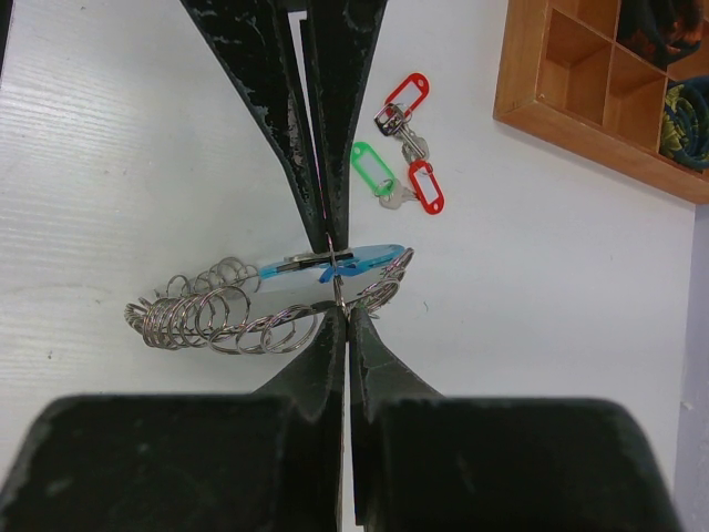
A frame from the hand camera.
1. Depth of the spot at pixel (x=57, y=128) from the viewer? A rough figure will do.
Maybe 25 centimeters.
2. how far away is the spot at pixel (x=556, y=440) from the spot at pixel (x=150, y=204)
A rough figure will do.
I'd say 29 centimeters.
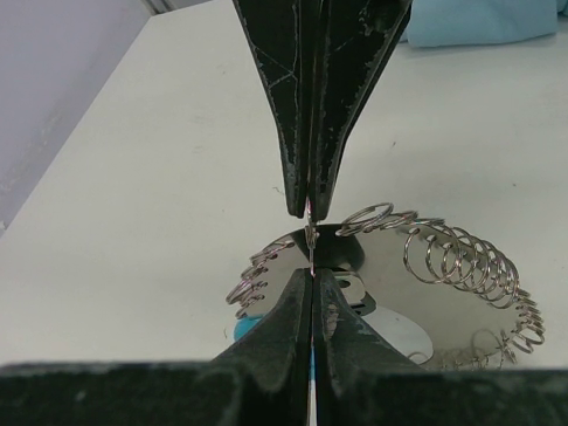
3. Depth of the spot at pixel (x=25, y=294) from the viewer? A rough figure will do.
Maybe 51 centimeters.
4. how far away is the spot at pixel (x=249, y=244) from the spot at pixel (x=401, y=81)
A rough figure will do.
I'd say 21 centimeters.
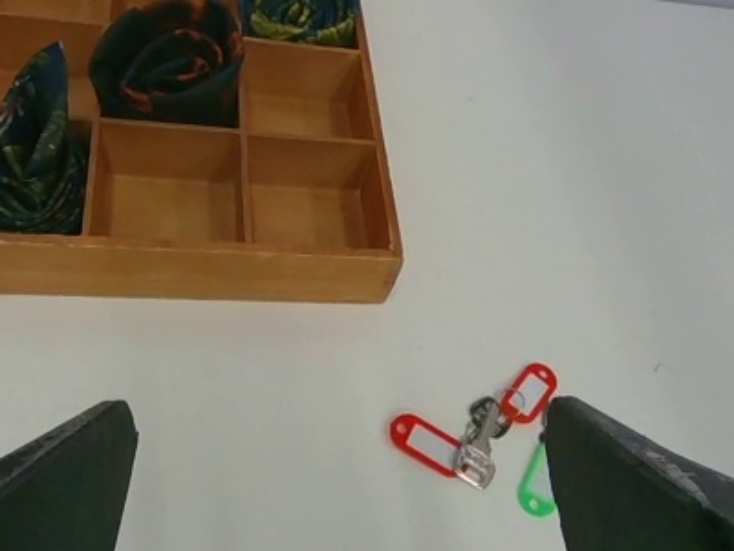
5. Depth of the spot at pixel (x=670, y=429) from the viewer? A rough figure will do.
Maybe 44 centimeters.
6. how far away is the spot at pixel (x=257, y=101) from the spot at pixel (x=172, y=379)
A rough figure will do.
I'd say 22 centimeters.
